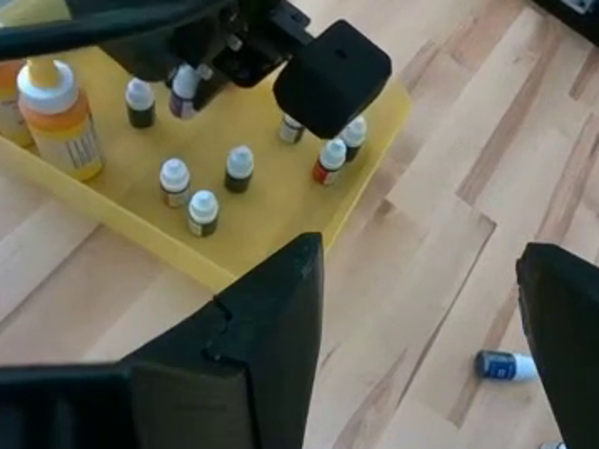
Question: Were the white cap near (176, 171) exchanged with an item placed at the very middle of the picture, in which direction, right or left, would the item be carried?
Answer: left

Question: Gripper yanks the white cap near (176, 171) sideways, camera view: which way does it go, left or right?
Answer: right

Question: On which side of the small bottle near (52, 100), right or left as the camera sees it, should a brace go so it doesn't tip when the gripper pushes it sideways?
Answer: left

